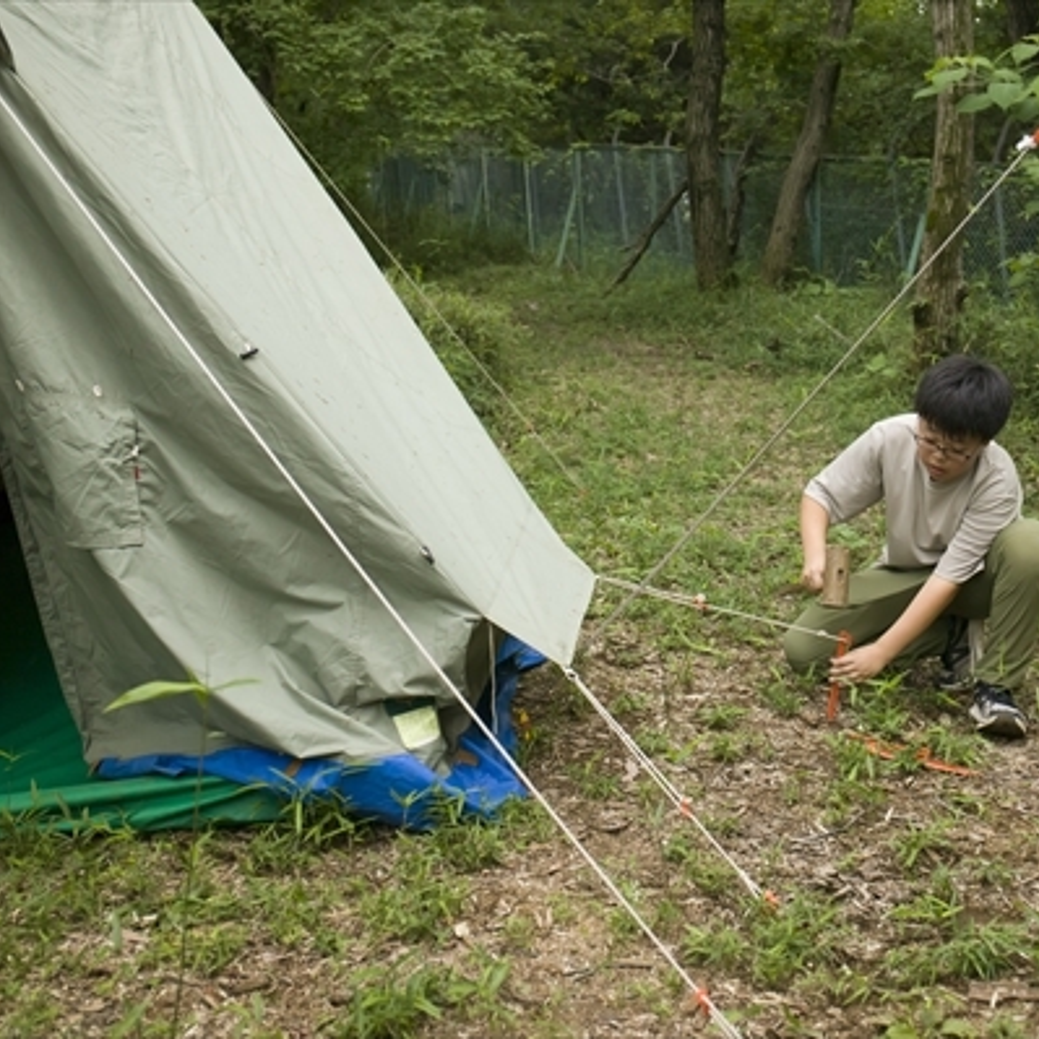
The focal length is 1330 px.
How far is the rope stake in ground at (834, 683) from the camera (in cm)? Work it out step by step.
Edge pixels: (847, 632), (829, 721)
Actual size ≈ 23.8 cm
Size in the image = √((847 - 829)² + (721 - 632)²) = 91 px
Depth = focal length · actual size / size in the image = 1330 · 23.8 / 91 = 347.8 cm
